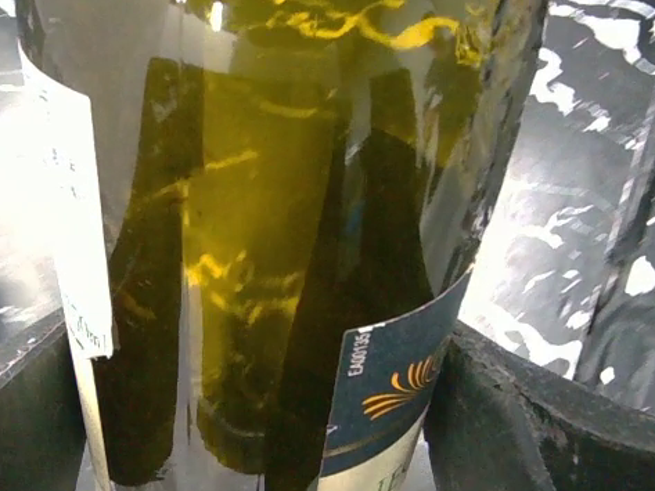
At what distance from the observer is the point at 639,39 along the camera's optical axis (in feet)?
0.956

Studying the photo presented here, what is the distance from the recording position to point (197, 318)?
3.10 inches

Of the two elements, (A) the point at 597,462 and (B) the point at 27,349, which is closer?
(A) the point at 597,462

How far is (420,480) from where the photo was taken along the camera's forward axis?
256mm

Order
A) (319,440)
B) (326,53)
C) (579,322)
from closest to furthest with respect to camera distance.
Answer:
(326,53) < (319,440) < (579,322)

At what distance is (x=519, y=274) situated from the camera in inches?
10.68

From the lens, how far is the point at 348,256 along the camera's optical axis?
7.4cm

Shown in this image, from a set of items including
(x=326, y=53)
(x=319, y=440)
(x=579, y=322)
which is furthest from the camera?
(x=579, y=322)

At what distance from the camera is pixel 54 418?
10.5 centimetres

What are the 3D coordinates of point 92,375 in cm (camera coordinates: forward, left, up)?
(9.4, 3.8, -2.1)

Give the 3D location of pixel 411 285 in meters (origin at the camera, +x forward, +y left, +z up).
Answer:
(0.080, -0.011, -0.005)

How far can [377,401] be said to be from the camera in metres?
0.091

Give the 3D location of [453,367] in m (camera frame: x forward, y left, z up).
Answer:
(0.116, -0.023, -0.023)

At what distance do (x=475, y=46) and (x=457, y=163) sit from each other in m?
0.014

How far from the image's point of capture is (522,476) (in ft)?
0.286

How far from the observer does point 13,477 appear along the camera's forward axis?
0.088 m

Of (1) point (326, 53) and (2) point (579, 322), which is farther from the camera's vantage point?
(2) point (579, 322)

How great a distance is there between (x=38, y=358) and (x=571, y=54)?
0.890 ft

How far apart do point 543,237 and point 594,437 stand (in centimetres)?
21.4

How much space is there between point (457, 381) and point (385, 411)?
0.084 ft

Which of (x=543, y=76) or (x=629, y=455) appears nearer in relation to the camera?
(x=629, y=455)

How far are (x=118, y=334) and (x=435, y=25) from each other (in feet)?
0.193
